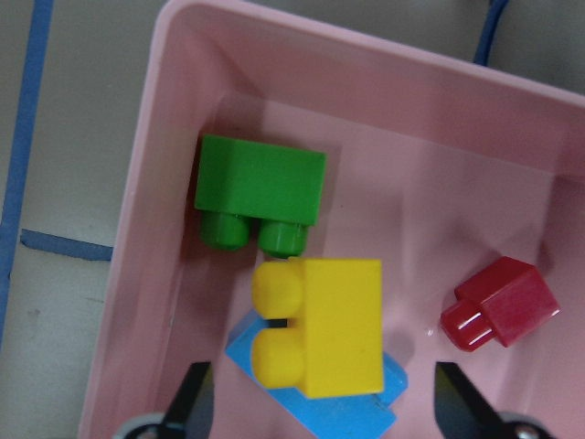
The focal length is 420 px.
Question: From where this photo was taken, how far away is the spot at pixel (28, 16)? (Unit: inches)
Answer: 9 in

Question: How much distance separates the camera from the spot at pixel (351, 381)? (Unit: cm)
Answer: 17 cm

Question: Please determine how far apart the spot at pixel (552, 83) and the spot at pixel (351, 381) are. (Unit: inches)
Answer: 9 in

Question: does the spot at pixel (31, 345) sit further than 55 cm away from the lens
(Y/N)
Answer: N

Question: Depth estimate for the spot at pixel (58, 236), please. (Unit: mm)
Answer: 245 mm

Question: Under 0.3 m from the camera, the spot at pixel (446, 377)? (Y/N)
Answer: Y

